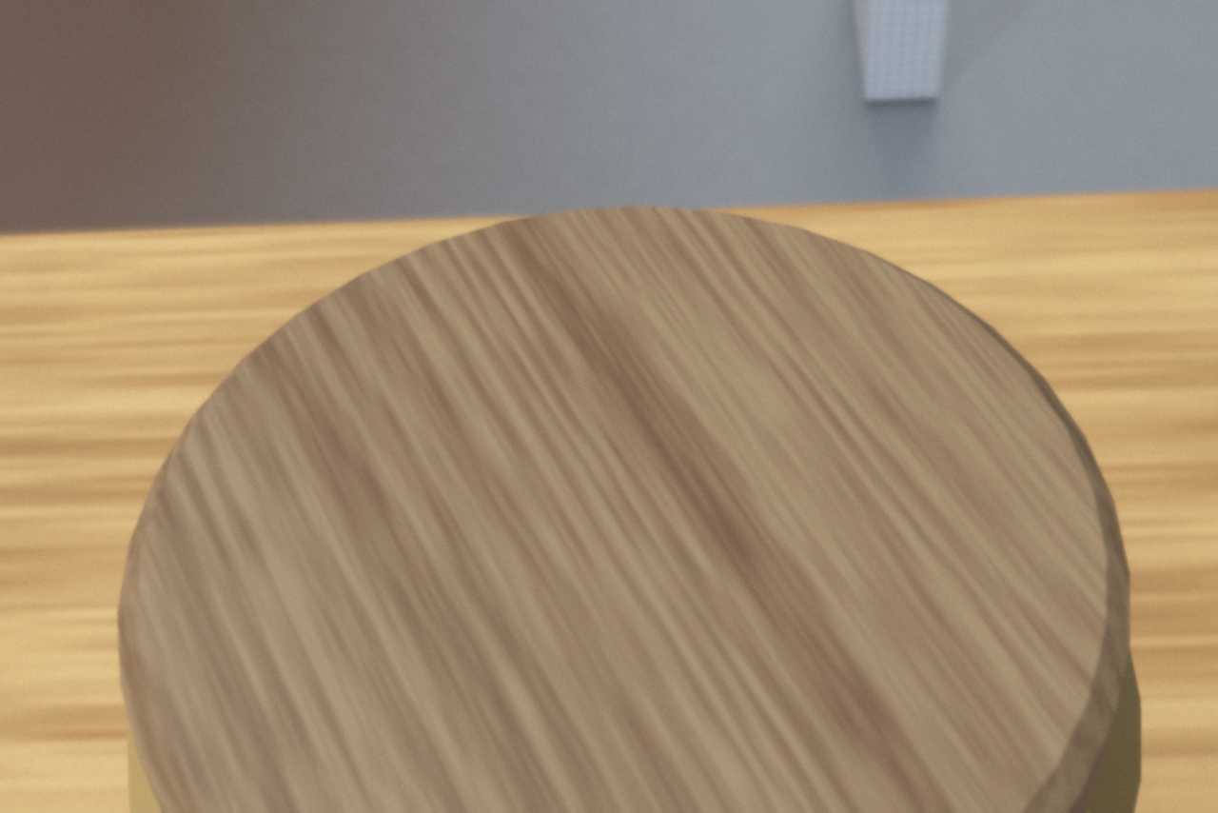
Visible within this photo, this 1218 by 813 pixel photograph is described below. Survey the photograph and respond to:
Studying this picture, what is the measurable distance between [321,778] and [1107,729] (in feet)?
0.186

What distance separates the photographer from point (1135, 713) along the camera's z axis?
0.552 feet

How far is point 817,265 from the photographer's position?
0.579ft

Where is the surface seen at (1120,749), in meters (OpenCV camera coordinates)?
(0.041, 0.028, 0.165)

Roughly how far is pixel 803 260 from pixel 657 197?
1.596m

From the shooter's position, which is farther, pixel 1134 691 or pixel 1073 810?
pixel 1134 691

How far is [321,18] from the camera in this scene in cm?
194.8

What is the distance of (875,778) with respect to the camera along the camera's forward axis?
0.144 meters

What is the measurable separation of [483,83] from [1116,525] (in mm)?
1749

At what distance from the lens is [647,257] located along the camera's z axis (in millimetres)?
178

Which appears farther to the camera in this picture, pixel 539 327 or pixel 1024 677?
pixel 539 327

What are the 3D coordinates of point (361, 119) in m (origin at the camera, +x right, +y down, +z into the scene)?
(-0.224, -0.260, 1.851)

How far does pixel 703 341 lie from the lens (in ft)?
0.562

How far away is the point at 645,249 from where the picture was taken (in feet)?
0.586

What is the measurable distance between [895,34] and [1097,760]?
1.673 m

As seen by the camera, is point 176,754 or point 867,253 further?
point 867,253

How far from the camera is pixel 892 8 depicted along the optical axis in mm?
1748

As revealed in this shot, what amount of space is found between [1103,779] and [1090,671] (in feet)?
0.057

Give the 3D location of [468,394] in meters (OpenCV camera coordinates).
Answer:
(-0.012, -0.001, 0.169)

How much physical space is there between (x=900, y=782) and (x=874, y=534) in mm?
22

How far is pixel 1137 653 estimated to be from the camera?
1.074 feet
